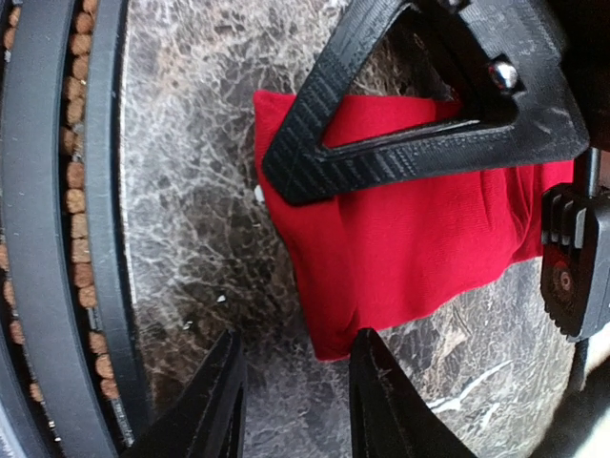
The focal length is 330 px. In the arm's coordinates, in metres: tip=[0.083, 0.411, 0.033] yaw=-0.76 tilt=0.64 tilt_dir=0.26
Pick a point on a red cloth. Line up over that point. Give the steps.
Red cloth: at (382, 255)
Spot straight below the gripper: (273, 318)
Offset right in the image ≈ 0.036 m
Offset up in the image ≈ 0.020 m
Image right, in the arm's axes = (cos(yaw), sin(yaw)) = (cos(-0.76), sin(-0.76)) = (0.725, -0.689)
Image up, in the arm's axes = (-sin(yaw), cos(yaw)) = (0.689, 0.725)
Move = offset right × image right + offset up × image up = 0.036 × (0.725, -0.689) + 0.020 × (0.689, 0.725) = (0.040, -0.010) m
New position = tip + move = (0.083, 0.411) + (0.040, -0.010) = (0.123, 0.401) m
Distance to move = √(0.040² + (-0.010)²) = 0.041 m
Already lined up (within 0.02 m)? 0.041 ≥ 0.02, so no
